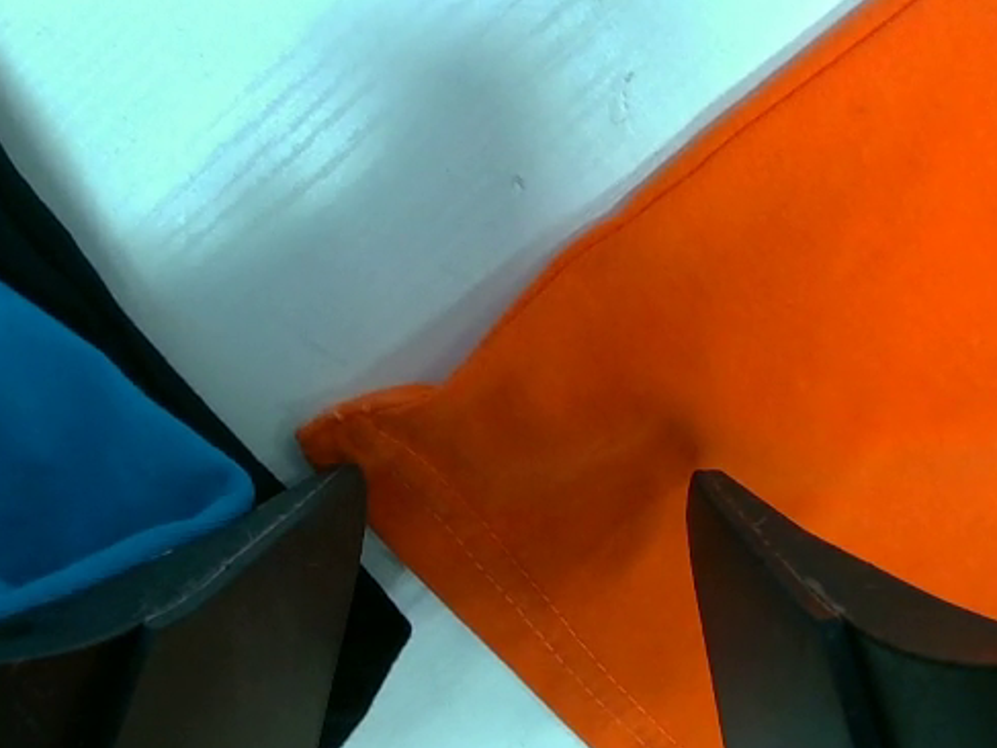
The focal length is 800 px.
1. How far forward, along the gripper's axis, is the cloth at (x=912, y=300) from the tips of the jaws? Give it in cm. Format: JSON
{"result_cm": 3.1}
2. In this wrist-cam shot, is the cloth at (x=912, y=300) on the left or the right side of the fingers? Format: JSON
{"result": "right"}
